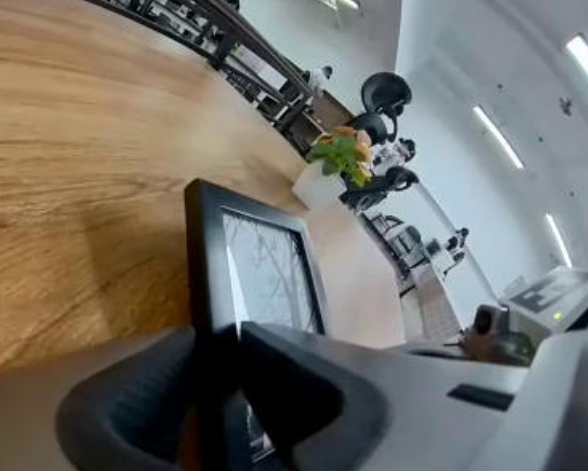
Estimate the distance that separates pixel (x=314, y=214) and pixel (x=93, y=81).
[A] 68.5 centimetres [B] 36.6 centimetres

B

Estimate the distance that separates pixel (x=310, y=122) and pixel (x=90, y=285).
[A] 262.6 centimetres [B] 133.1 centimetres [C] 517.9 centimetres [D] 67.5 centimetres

C

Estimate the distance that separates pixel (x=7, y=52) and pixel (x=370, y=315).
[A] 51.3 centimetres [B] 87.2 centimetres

A

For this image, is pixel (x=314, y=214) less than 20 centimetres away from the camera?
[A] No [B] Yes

A

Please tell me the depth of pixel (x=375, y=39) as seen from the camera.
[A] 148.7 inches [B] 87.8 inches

A

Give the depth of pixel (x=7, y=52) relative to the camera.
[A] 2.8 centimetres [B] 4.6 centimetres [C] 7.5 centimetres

C

